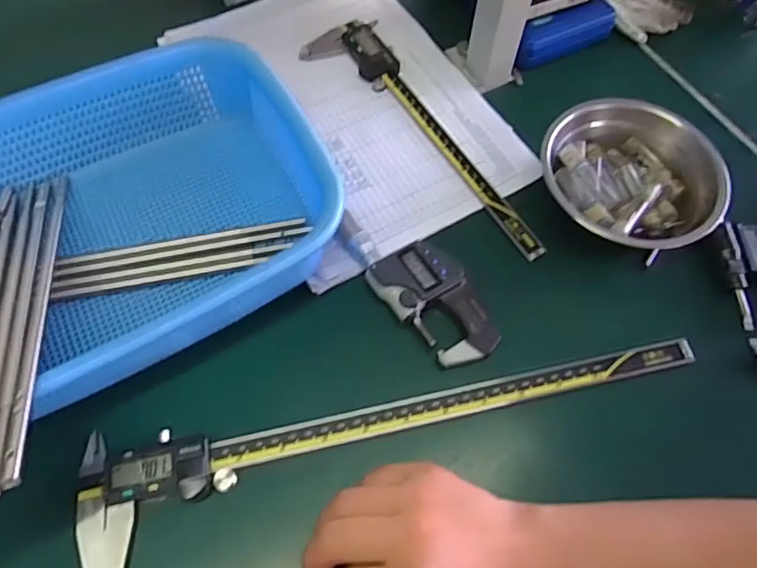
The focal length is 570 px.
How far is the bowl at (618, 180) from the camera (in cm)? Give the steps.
Opposite edges: (542, 174), (730, 174)
Physical size ≈ 14.1 cm
Apparent size = 730 - 542 = 188 px
Distance = focal length * physical size / apparent size = 570 * 14.1 / 188 = 42.8 cm
